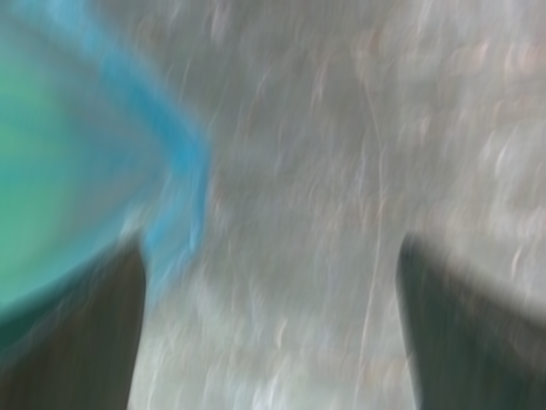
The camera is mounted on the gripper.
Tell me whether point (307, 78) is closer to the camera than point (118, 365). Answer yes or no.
no
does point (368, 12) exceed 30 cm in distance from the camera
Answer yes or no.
no
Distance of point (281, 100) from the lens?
Close to 23.8 cm.
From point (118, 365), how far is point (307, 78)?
roughly 14.6 cm
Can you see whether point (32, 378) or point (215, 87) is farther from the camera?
Point (215, 87) is the farther one.
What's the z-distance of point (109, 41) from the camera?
The depth is 24.5 cm.
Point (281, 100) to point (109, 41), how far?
About 7.2 cm apart.
